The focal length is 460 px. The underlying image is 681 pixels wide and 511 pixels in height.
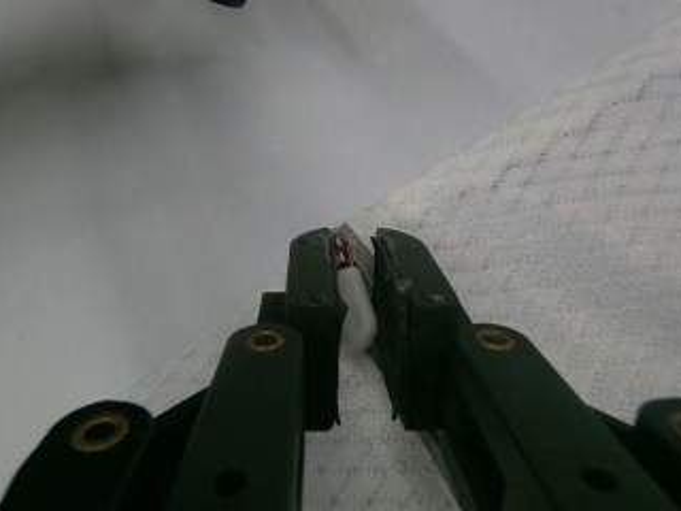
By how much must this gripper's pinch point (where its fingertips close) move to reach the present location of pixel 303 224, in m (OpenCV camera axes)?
(-0.016, -0.015, 0.018)

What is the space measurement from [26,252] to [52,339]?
3.8 cm

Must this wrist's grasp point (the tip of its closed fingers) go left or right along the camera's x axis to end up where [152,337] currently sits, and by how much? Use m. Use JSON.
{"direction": "left", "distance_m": 0.058}

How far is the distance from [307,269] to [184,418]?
0.035 metres

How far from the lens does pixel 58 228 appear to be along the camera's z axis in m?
0.157

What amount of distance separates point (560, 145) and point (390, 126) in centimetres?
4.6

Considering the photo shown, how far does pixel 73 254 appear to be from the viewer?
0.150m

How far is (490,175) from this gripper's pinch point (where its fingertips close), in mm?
44

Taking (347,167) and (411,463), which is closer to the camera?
(411,463)

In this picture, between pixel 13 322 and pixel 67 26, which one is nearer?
pixel 13 322

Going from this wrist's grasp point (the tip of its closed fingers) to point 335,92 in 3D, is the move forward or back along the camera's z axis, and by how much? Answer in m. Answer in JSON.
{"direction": "forward", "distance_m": 0.037}

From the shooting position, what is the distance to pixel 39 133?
0.597 feet

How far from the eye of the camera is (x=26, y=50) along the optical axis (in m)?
0.212

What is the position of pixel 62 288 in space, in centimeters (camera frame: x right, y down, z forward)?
(-8.9, 1.1, 14.5)

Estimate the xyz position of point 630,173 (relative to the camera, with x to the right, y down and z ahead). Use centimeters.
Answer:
(6.9, -1.9, 11.1)

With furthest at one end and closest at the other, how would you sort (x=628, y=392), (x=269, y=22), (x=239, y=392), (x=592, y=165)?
(x=269, y=22) > (x=592, y=165) > (x=628, y=392) > (x=239, y=392)

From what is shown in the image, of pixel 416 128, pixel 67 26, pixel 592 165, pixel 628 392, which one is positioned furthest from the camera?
pixel 67 26

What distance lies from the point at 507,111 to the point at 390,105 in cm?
3.4

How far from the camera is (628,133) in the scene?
0.378ft

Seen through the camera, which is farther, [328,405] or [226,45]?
[226,45]

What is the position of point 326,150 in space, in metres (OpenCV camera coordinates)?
(-0.004, -0.032, 0.140)

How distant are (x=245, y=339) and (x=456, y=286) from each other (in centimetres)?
5.9

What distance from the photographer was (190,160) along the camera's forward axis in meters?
0.153

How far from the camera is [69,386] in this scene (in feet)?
0.425

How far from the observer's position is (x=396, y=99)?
5.58 inches

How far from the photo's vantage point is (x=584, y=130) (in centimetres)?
11.9

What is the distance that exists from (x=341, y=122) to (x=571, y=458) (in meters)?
0.116
